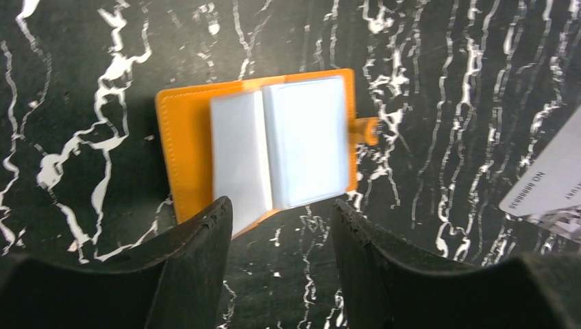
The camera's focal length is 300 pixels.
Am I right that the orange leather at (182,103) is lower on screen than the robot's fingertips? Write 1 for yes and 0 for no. 0
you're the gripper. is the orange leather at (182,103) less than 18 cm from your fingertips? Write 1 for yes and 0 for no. 1
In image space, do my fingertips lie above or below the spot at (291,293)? above
